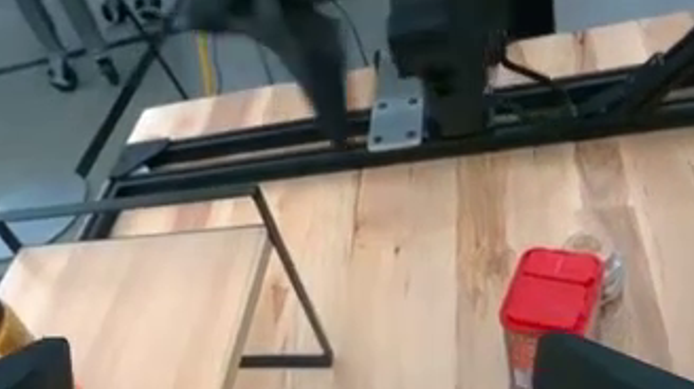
Horizontal alignment with the red box at <553, 297> requires moving which way, left or right?

From the hand's current position, the red box at <553, 297> is to the right.

If the hand keeps moving straight where it points, how far until the fingertips are level with the red box at <553, 297>? I need it in cm. No need to be exact.

For the fingertips to be even with the red box at <553, 297>, the arm must advance 27 cm.

